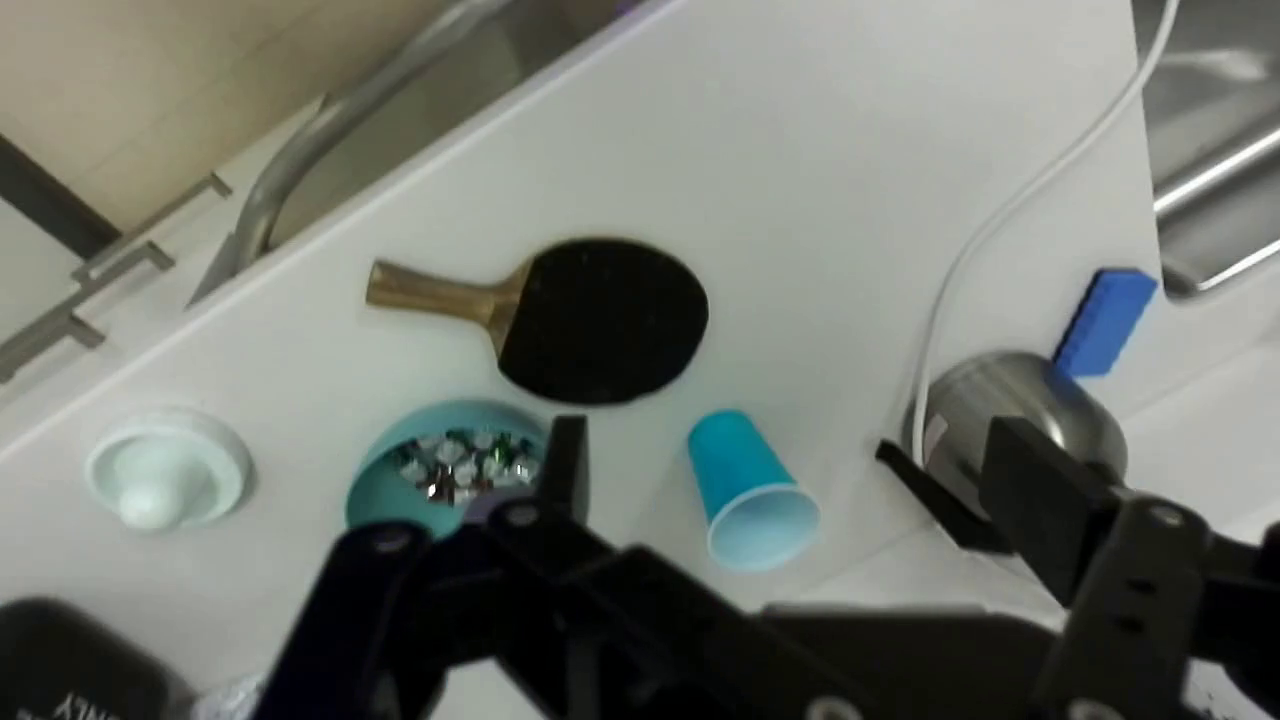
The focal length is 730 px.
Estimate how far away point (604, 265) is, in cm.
50.1
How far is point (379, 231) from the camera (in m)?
0.46
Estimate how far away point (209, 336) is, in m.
0.48
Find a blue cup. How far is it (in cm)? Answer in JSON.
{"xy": [762, 513], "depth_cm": 55.5}
